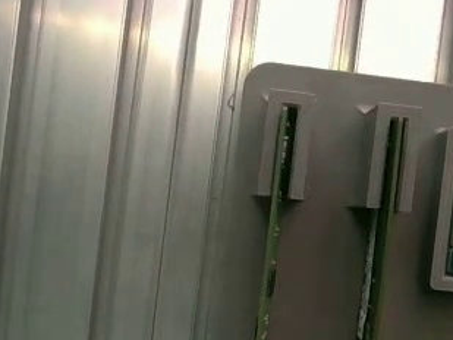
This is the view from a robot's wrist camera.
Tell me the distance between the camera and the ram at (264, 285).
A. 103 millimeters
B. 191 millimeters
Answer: B.
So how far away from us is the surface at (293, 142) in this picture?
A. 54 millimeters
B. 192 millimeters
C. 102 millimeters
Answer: B.
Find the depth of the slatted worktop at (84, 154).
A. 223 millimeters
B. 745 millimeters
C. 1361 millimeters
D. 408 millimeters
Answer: A.
